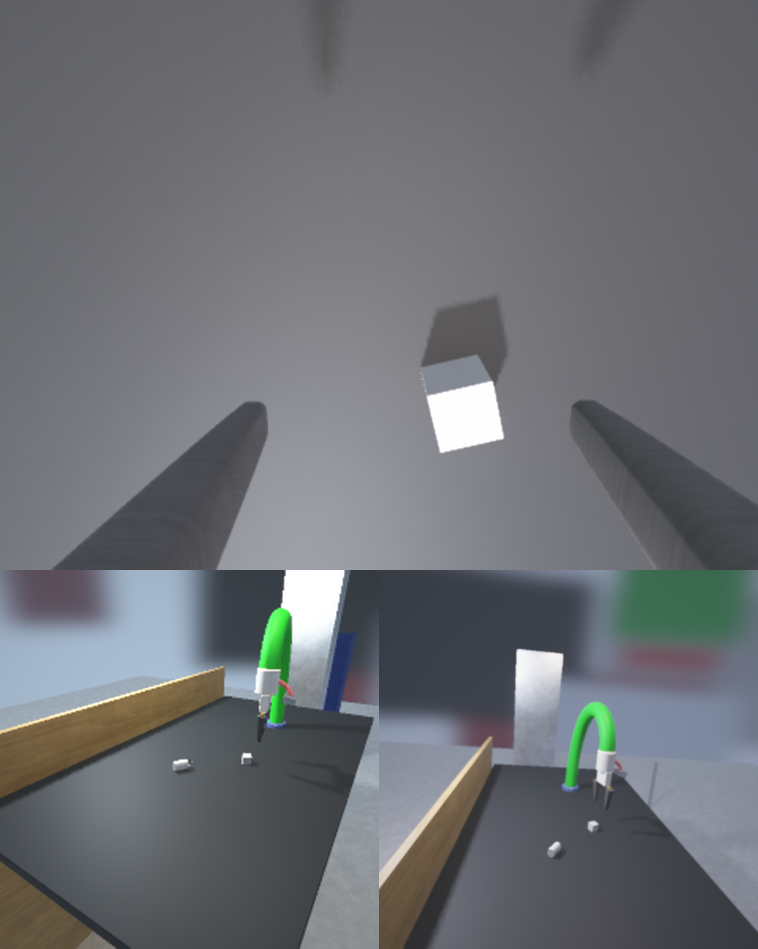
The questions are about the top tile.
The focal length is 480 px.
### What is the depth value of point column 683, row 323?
225 mm.

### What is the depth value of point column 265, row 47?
188 mm.

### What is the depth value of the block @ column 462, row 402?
201 mm.

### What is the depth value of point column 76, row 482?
238 mm.

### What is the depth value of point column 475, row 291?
217 mm.

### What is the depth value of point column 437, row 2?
186 mm.

